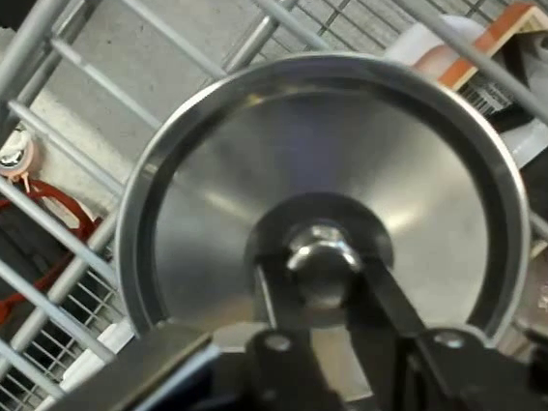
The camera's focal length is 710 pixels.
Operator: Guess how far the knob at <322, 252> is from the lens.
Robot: Somewhere near 6.8 in.
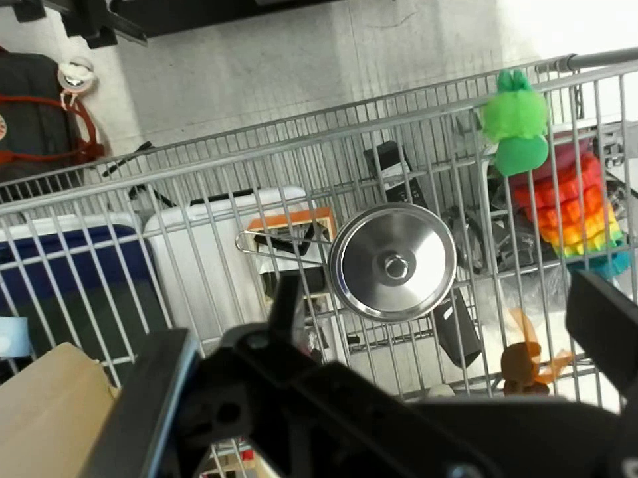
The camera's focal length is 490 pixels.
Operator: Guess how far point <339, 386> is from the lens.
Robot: Somewhere near 3.6 in.
